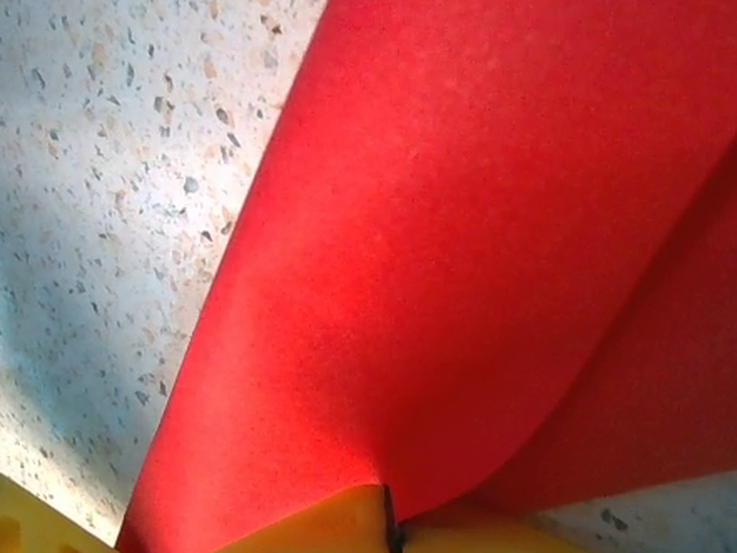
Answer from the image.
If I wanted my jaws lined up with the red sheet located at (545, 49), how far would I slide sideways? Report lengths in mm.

13mm to the right

